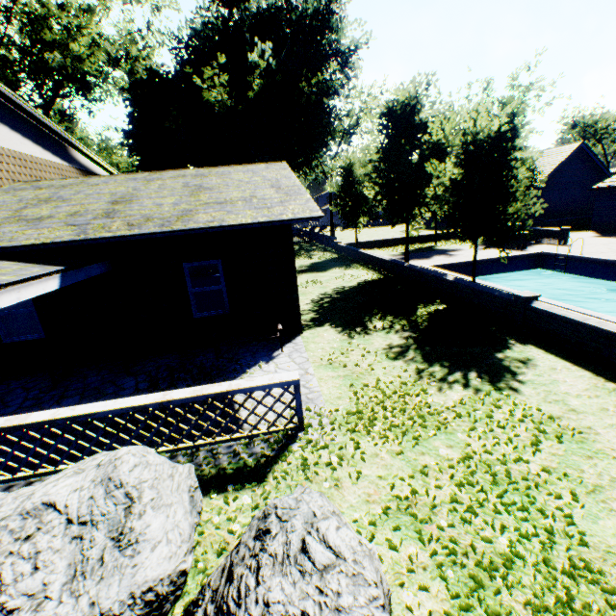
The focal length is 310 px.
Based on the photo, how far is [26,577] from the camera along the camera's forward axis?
7.42 feet

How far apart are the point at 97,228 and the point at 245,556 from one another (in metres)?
7.18

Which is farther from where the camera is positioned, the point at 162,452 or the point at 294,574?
the point at 162,452

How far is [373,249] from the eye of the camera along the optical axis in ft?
89.1

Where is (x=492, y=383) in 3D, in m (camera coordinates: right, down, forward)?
(3.67, 1.51, 6.14)

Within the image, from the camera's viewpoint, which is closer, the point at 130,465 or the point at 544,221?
the point at 130,465

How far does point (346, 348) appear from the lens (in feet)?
26.7

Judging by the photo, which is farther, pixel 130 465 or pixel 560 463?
pixel 560 463

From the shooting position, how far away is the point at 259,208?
7820 mm

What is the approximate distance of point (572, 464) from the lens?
4.17 m

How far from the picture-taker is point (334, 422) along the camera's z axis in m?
5.46

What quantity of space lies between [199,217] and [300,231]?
147ft

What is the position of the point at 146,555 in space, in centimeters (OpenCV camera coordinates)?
(-131, 202, 251)

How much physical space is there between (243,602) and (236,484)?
1.86 meters

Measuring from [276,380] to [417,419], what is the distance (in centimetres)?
255

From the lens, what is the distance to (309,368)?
24.4ft

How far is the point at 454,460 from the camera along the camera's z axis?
14.5 feet

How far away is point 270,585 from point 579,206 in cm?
4309

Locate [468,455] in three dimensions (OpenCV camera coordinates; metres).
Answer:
(2.30, 2.12, 4.42)

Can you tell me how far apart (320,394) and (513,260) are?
59.3 feet

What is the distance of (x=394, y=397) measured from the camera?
19.3ft

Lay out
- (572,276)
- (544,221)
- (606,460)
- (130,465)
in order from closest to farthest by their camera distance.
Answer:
(130,465) → (606,460) → (572,276) → (544,221)

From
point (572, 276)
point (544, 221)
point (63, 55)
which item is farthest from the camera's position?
point (544, 221)
